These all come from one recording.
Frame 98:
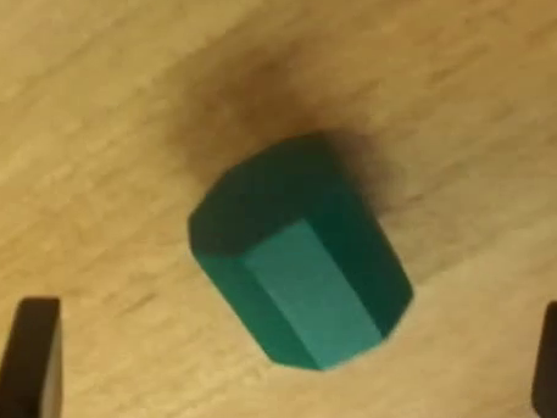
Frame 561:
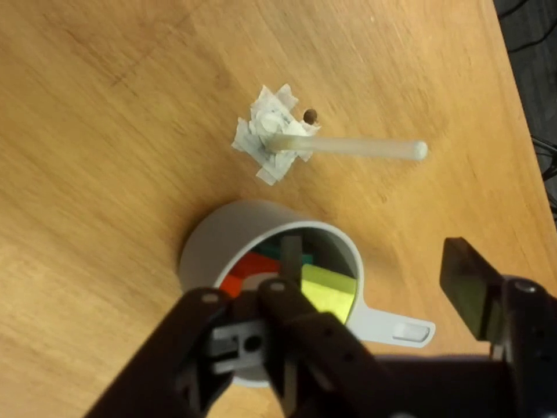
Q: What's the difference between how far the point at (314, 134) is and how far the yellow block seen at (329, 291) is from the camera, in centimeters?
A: roughly 3.6 cm
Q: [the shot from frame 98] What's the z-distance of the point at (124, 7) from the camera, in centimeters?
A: roughly 19.6 cm
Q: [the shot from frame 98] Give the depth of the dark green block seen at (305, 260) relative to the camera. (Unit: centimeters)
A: roughly 18.9 cm
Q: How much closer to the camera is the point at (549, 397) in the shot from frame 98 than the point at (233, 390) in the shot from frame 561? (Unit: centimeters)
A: 11.3 cm
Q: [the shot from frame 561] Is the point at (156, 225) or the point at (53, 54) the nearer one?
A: the point at (53, 54)
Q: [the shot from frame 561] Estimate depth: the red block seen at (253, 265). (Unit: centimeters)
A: roughly 19.4 cm
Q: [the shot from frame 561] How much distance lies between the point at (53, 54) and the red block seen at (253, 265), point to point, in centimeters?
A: roughly 11.8 cm
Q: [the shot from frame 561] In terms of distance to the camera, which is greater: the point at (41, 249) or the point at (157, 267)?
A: the point at (157, 267)
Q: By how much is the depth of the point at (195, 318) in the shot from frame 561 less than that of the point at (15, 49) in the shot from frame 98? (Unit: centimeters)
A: 9.0 cm
